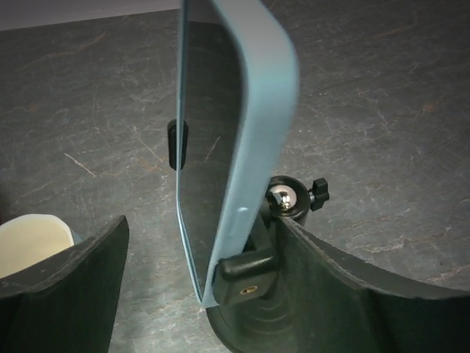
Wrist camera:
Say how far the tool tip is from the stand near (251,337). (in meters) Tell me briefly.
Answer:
0.165 metres, roughly.
